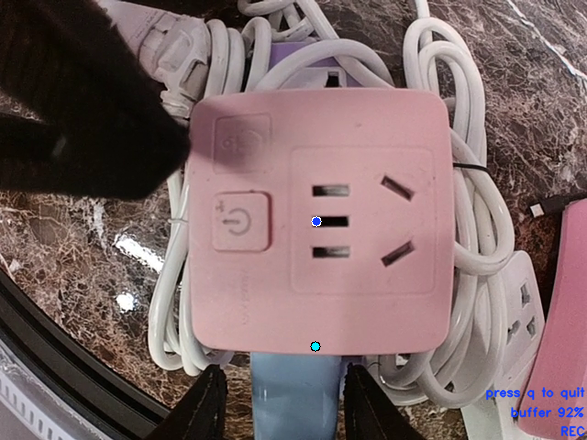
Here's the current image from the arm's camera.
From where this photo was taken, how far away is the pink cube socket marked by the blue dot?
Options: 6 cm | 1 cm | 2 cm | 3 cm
6 cm
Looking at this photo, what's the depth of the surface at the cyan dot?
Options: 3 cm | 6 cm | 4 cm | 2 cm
6 cm
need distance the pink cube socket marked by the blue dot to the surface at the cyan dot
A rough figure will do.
3 cm
